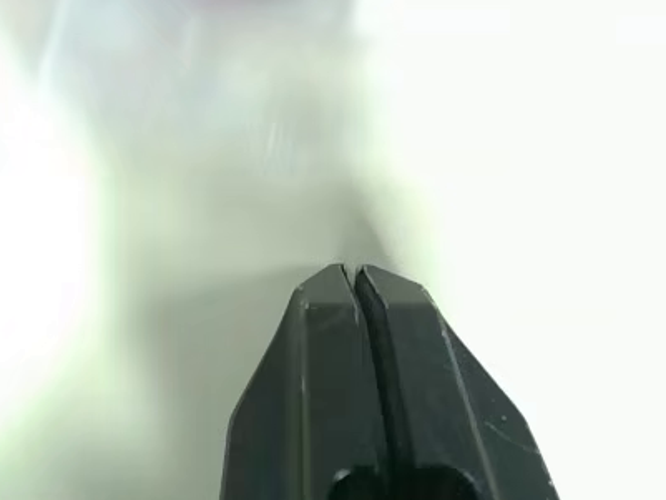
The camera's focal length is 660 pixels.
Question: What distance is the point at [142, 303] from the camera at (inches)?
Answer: 3.8

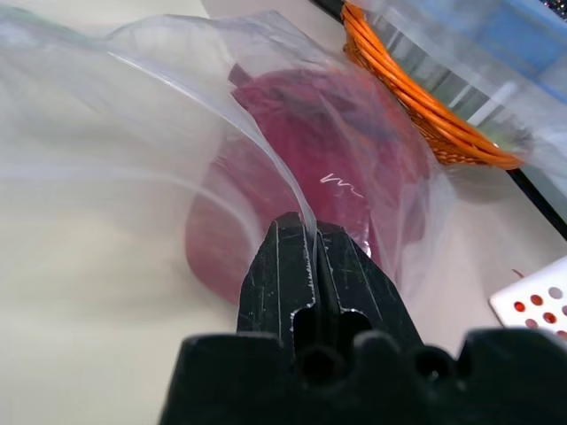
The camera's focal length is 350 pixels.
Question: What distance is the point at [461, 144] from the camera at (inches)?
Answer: 12.3

